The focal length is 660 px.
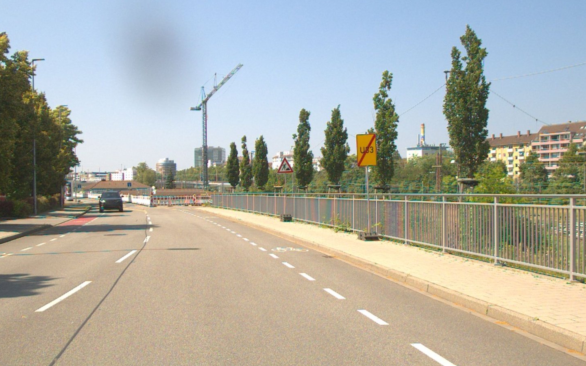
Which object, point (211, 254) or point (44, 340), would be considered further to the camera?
point (211, 254)

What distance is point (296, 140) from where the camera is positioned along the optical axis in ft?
104

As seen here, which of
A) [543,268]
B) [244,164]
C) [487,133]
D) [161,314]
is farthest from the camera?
[244,164]

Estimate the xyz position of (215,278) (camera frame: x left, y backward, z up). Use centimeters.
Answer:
(136, -1146, -160)

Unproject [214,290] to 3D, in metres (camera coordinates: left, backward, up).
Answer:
(1.21, -10.13, -1.59)

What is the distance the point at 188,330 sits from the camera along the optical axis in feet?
23.7

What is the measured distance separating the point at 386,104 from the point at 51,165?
3886cm

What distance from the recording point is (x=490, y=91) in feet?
55.7

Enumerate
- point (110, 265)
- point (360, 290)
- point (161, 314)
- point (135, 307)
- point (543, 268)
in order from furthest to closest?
point (110, 265) → point (543, 268) → point (360, 290) → point (135, 307) → point (161, 314)

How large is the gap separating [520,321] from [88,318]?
5179 millimetres

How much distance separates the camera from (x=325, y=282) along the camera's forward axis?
11.2 metres

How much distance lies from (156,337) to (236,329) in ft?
3.09

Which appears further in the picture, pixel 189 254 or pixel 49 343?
pixel 189 254

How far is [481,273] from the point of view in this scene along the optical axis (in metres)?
11.2

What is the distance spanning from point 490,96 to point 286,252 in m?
6.47

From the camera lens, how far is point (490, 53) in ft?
55.3

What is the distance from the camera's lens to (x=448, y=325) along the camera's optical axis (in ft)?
25.3

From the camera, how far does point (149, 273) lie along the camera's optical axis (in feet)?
40.5

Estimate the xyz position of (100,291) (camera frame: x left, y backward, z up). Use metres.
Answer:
(2.99, -10.08, -1.60)

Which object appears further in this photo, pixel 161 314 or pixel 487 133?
pixel 487 133

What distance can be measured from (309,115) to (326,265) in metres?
24.8

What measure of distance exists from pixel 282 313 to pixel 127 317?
1919 mm

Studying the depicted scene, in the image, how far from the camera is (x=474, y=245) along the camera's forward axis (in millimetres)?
13780
